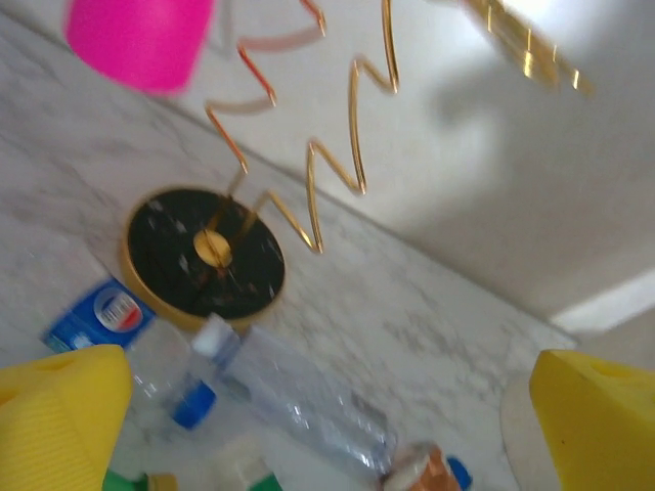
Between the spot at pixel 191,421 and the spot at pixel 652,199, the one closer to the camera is the spot at pixel 191,421.
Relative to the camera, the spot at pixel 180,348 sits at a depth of 27.2 cm.
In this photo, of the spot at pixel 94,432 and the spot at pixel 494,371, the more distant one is the spot at pixel 494,371.
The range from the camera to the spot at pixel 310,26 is 41.5 cm.
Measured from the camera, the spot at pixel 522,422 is 45.9 cm away.
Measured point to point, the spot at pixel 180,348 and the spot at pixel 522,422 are 40.0 cm apart.
